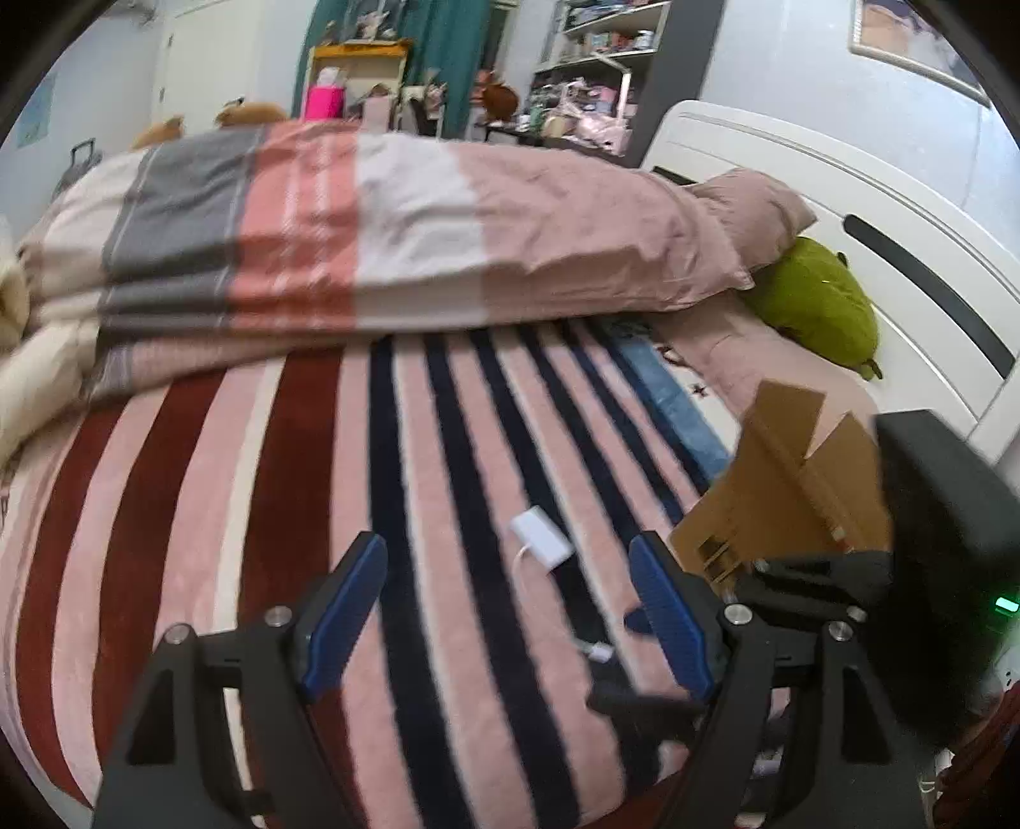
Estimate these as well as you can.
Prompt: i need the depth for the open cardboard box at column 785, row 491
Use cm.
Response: Approximately 19.8 cm.

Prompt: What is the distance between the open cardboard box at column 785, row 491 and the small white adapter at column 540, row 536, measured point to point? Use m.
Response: Approximately 0.195 m.

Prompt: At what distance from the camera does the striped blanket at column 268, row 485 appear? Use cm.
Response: Approximately 29.6 cm.

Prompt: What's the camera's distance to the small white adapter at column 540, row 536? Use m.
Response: Approximately 0.317 m.

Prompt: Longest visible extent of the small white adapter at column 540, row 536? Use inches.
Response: Approximately 2.2 in.

